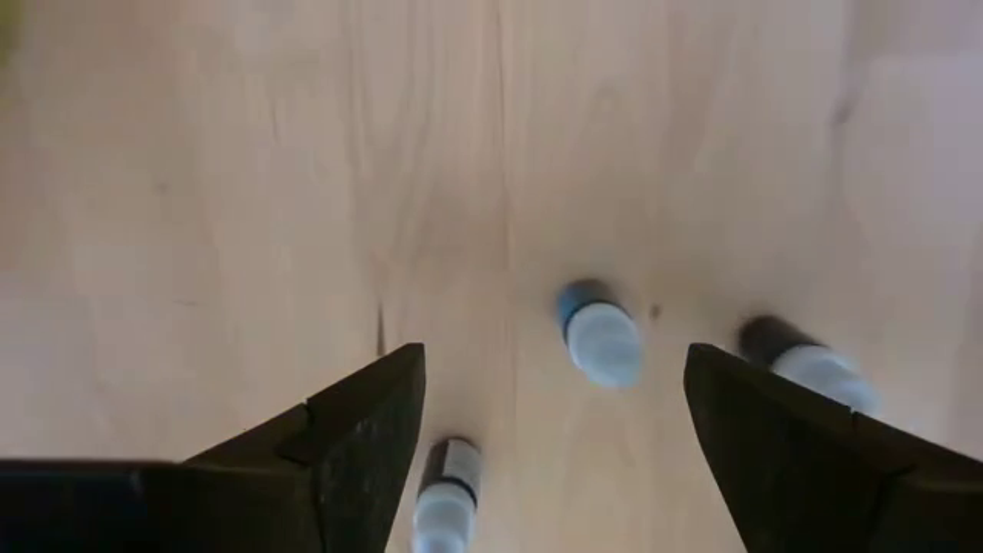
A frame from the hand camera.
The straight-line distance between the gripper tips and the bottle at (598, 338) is 1.2in.
